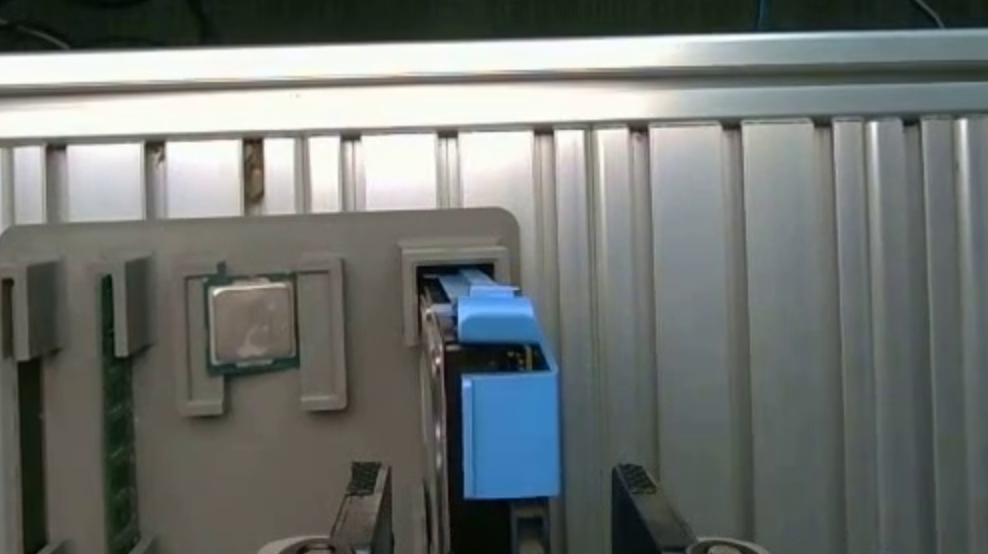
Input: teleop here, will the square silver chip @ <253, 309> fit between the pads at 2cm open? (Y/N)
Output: N
